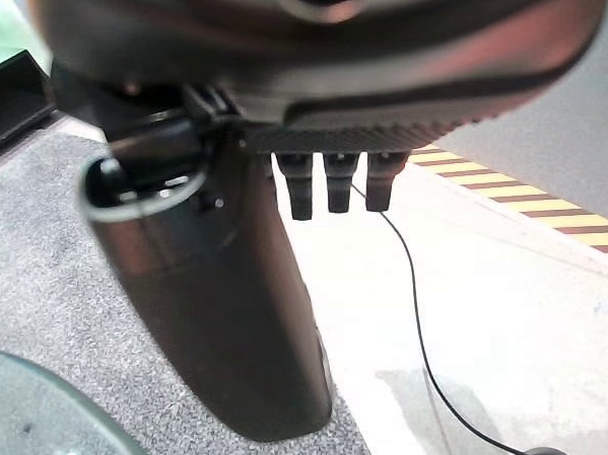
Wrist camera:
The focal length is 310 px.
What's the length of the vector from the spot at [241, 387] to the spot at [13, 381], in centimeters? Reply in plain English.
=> I'd say 55.0 centimetres.
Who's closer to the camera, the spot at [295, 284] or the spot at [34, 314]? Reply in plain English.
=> The spot at [295, 284], it seems.
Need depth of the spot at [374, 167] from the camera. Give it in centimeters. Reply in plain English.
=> Its depth is about 11.7 centimetres.
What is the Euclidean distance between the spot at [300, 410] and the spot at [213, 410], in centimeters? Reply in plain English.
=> It's about 2.4 centimetres.
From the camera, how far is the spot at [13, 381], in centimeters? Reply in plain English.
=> The camera is 41.9 centimetres from the spot at [13, 381].
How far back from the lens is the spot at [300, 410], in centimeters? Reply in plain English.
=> I'd say 8.4 centimetres.
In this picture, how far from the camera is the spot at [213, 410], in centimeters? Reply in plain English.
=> 7.7 centimetres or so.
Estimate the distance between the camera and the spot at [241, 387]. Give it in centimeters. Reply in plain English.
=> About 7.3 centimetres from the camera.
